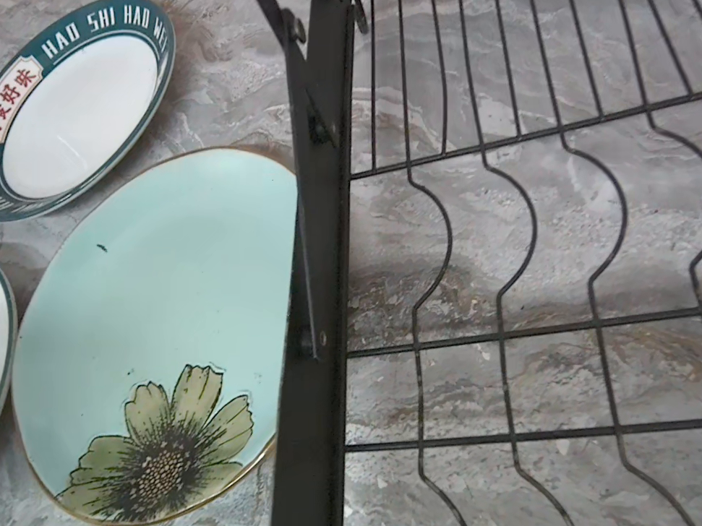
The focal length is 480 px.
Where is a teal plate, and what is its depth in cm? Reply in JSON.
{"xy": [153, 325], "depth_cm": 27.6}
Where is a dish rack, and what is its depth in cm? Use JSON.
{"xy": [664, 36], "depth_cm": 23.4}
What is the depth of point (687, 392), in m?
0.183
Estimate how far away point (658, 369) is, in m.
0.189
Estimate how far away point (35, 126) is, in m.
0.395
